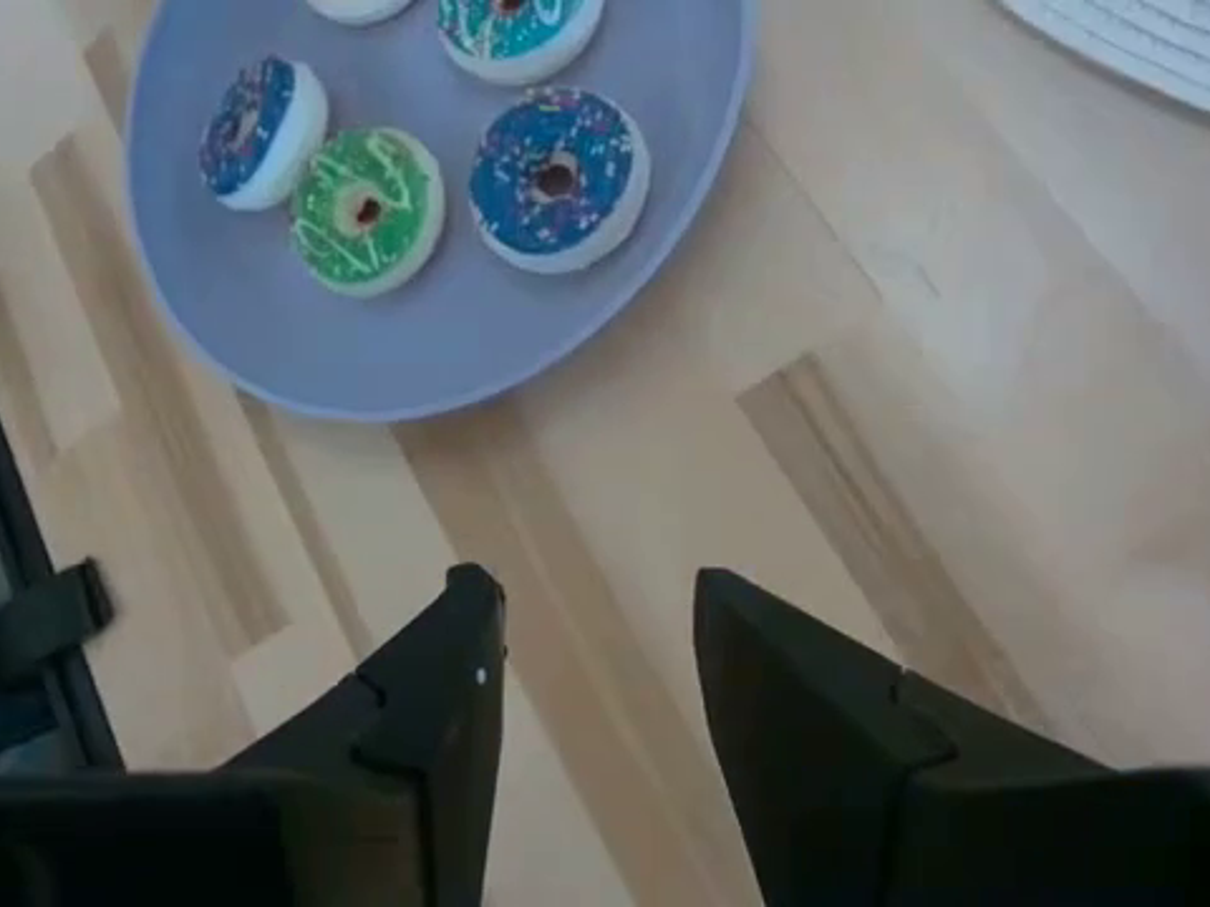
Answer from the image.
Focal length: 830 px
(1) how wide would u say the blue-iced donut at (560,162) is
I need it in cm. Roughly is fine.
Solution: ~5 cm
